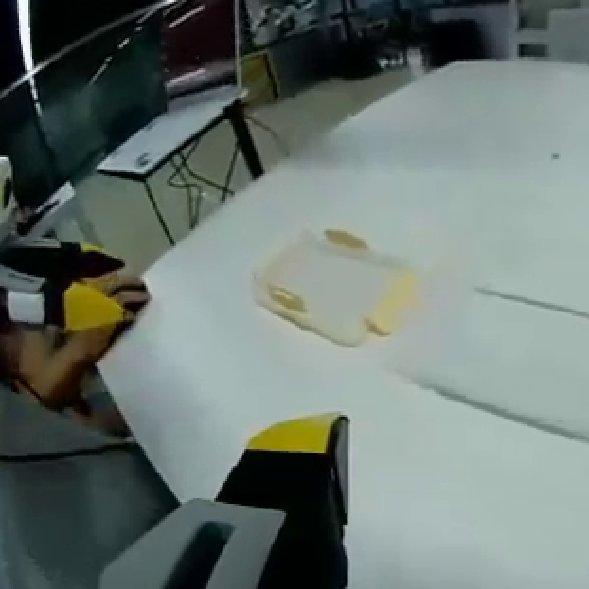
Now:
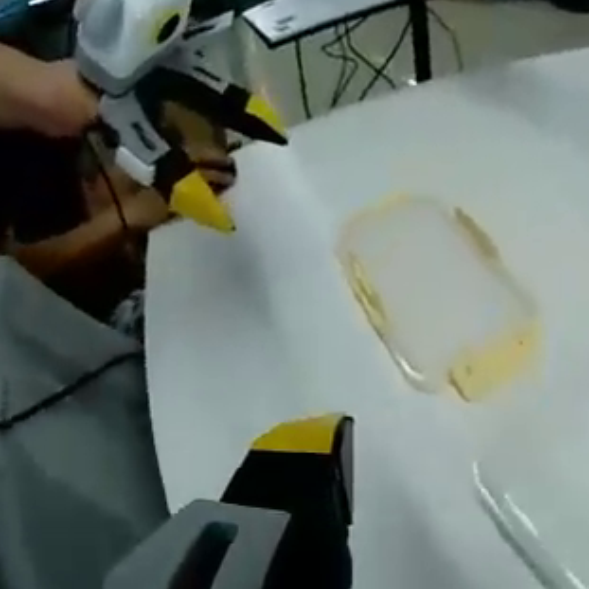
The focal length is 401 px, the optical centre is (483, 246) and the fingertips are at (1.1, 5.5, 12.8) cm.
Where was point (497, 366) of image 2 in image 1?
[395, 306]
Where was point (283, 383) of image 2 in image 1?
[258, 394]
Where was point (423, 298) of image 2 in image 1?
[329, 295]
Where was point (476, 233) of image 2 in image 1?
[346, 240]
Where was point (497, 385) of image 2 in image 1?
[399, 316]
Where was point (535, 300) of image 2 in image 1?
[405, 261]
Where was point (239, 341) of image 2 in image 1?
[210, 386]
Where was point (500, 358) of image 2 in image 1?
[395, 301]
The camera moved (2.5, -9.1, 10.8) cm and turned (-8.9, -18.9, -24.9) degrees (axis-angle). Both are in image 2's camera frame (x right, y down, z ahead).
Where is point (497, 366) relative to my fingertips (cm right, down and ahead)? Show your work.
Match in image 1: (395, 306)
Lens distortion: small
Corrected for the turn = (395, 306) rotated by (8.9, 18.9, 24.9) degrees = (522, 231)
Shift in y = 231 - 366 = -135 px
Pixels from centre = 231 - 246 = -15 px
Depth = (focal length * move down - pixels from centre * move ahead) / shift = (401 * (-9.1) - (-15) * 10.8) / (-135) = (-3649.1 - (-162)) / (-135) = -3487.1 / (-135) = 25.8 cm
Right of the camera = (x - centre x) * depth / focal length = (497 - 483) * 25.8 / 401 = 0.9 cm
Down from the camera = (y - centre y) * depth / focal length = (366 - 246) * 25.8 / 401 = 7.7 cm
From the fingertips = (right, down, depth) - fingertips = (0.9, 7.7, 25.8) - (1.1, 5.5, 12.8) = (-0.2, 2.2, 13.0) cm
Would closing now pinch that exact spot? no
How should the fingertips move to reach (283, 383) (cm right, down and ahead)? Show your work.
Match in image 1: (258, 394)
Lens distortion: too large to triangulate
Depth by eye: about 24.4 cm
Right of the camera: about -14.0 cm
Down from the camera: about 9.6 cm
From the fingertips = (right, down, depth) - fingertips = (-14.0, 9.6, 24.4) - (1.1, 5.5, 12.8) = (-15.1, 4.1, 11.6) cm
Would closing now pinch that exact spot? no
